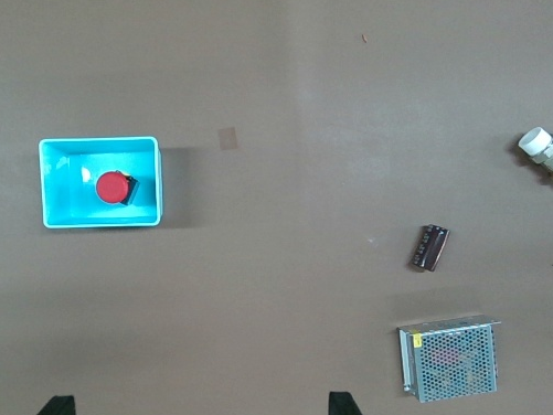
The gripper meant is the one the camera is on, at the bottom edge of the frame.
The arm's lateral step to align the jaws with the cyan tray seen at (98, 142) is 155 mm to the left.
The Euclidean distance from the gripper fingertips to the red button seen at (113, 185) is 396 mm.
To aim directly at the cyan tray seen at (98, 142), the end effector must shift, in its own camera frame, up.
